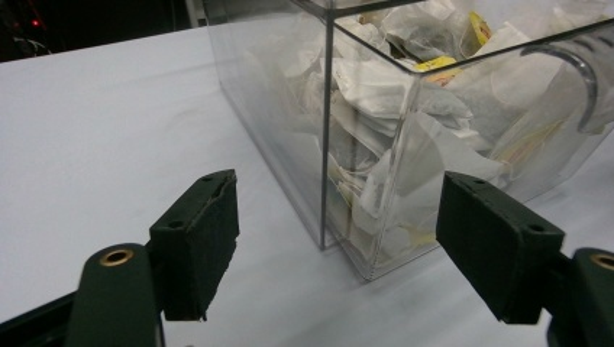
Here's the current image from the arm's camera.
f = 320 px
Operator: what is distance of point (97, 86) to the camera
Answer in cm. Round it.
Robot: Maybe 28 centimetres.
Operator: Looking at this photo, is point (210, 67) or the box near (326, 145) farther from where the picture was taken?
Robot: Point (210, 67) is the more distant one.
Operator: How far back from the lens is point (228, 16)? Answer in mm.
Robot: Its depth is about 175 millimetres.
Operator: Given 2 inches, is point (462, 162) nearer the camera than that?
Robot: no
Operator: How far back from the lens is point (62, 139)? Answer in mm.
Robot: The depth is 226 millimetres.
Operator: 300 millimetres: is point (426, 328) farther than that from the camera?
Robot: no
